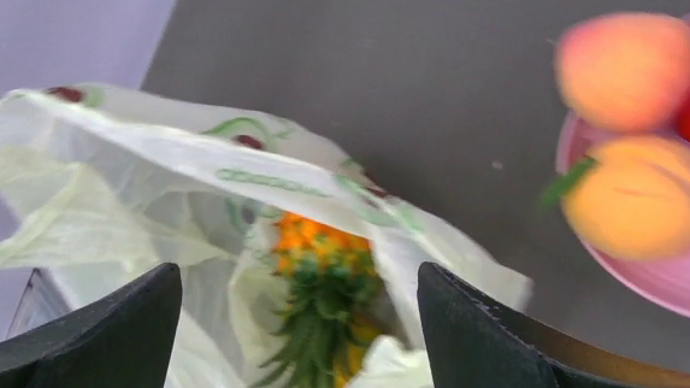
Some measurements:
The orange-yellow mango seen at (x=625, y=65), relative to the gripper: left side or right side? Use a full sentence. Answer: For alignment with the orange-yellow mango seen at (x=625, y=65), the direction of travel is right.
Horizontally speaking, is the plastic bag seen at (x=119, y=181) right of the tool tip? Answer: No.
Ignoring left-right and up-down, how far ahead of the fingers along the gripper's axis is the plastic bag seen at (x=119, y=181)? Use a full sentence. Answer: The axial distance from the jaws to the plastic bag seen at (x=119, y=181) is 6.4 in.
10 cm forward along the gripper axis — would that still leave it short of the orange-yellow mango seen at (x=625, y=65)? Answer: Yes.
